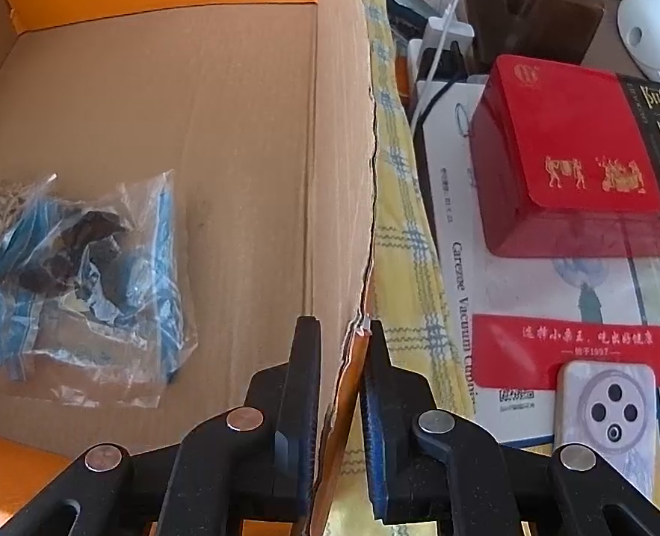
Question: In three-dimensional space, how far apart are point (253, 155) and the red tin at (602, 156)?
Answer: 20.3 cm

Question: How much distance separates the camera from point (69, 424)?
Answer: 16.7 cm

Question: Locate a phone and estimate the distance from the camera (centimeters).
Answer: (610, 407), 24.0 cm

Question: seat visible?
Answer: no

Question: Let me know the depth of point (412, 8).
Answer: 50.5 cm

